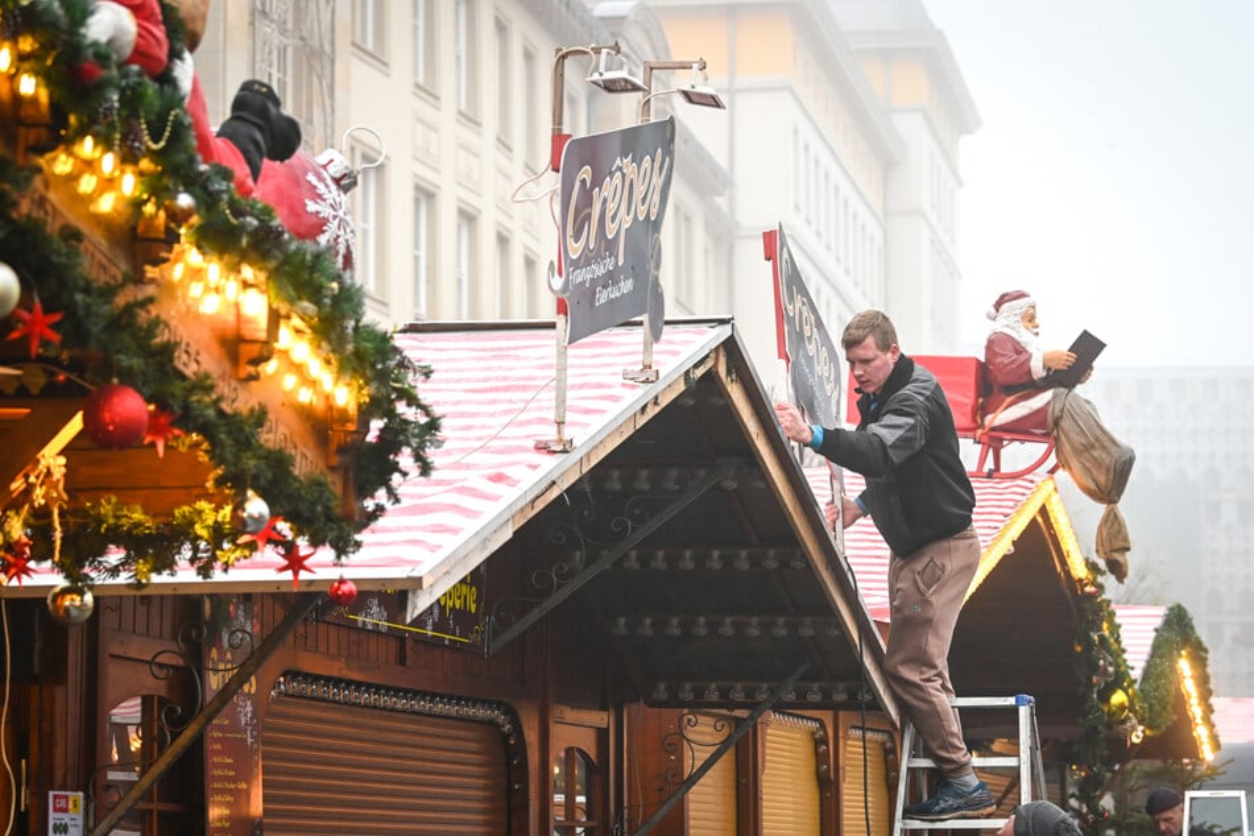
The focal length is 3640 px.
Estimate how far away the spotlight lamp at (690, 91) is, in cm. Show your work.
Endpoints: (638, 108), (726, 108)
True size ≈ 34.0 cm
Size in the image = 726 - 638 = 88 px
Distance from the camera = focal length × true size / size in the image = 3640 × 34.0 / 88 = 1406.4 cm
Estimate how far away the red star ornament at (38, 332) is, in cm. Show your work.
Endpoints: (56, 311), (31, 358)
True size ≈ 9.7 cm
Size in the image = √((56 - 31)² + (358 - 311)²) = 53 px
Distance from the camera = focal length × true size / size in the image = 3640 × 9.7 / 53 = 666.2 cm
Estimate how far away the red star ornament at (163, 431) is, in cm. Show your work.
Endpoints: (169, 411), (144, 443)
True size ≈ 8.5 cm
Size in the image = √((169 - 144)² + (443 - 411)²) = 41 px
Distance from the camera = focal length × true size / size in the image = 3640 × 8.5 / 41 = 754.6 cm
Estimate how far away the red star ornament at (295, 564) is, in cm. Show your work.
Endpoints: (283, 544), (313, 573)
True size ≈ 10.2 cm
Size in the image = √((313 - 283)² + (573 - 544)²) = 42 px
Distance from the camera = focal length × true size / size in the image = 3640 × 10.2 / 42 = 884.0 cm
